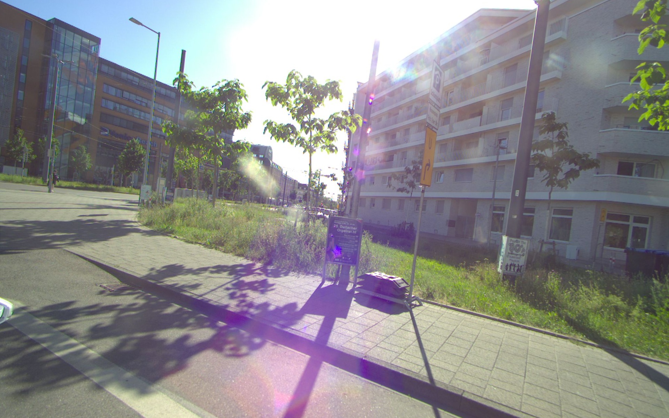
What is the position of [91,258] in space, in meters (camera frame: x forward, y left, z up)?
(6.67, 4.75, -0.75)

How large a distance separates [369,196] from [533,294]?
42.9 m

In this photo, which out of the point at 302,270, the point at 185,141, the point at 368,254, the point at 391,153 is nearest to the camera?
the point at 302,270

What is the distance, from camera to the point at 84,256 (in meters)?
6.83

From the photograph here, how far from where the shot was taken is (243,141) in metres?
14.8

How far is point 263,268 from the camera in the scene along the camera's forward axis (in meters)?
7.39

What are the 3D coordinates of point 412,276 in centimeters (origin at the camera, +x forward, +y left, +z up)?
(844, -188, -137)

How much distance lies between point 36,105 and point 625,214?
9110cm

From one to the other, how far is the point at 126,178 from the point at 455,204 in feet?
227

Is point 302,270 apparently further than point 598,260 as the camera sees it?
No

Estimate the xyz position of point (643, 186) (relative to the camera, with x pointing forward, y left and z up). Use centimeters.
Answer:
(2096, -1872, 187)

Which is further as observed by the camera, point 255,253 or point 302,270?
point 255,253

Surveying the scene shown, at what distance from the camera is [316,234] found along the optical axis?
9.37 metres

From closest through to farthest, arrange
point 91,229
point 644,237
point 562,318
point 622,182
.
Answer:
1. point 562,318
2. point 91,229
3. point 622,182
4. point 644,237

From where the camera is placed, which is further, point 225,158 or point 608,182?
point 608,182

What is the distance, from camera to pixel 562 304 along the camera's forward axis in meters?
7.09

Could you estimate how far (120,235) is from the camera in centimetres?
924

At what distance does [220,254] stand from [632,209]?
25974 mm

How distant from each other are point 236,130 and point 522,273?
13805 millimetres

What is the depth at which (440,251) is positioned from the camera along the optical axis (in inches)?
643

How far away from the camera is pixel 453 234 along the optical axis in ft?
115

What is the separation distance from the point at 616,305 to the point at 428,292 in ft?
11.5

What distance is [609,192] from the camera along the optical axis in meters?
21.2
